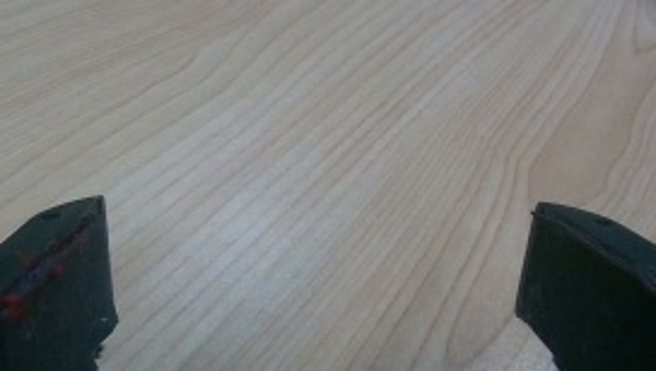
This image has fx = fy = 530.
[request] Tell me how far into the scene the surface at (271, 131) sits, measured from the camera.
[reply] 0.174 meters
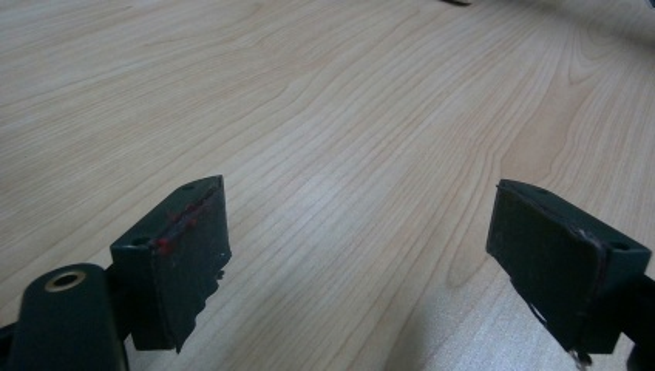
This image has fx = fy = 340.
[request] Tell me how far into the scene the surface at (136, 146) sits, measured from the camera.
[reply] 0.159 meters
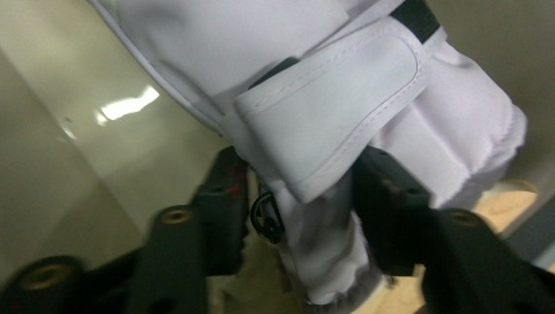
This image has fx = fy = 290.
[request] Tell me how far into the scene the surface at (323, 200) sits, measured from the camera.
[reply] 0.098 meters
